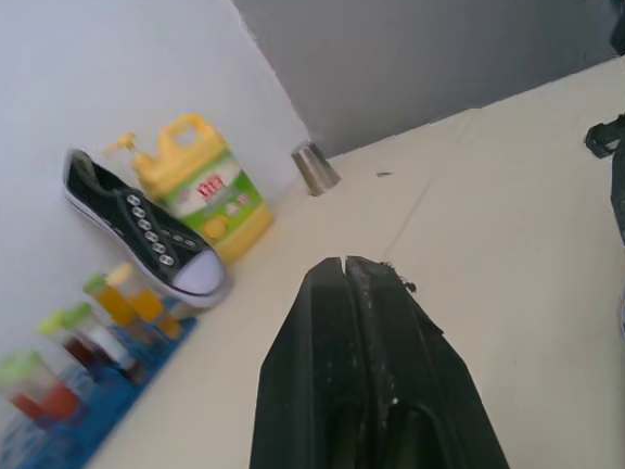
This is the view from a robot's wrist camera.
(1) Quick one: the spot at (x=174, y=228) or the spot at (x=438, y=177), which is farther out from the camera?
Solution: The spot at (x=174, y=228).
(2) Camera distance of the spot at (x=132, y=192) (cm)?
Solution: Roughly 62.2 cm.
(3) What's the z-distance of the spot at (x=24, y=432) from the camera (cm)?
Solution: Roughly 53.4 cm.
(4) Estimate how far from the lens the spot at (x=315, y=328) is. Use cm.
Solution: Roughly 6.9 cm.
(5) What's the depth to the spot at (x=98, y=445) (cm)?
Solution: Roughly 49.3 cm.
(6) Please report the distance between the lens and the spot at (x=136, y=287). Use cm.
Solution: Roughly 58.4 cm.
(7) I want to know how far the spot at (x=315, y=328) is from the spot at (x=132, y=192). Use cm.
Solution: Roughly 61.5 cm.
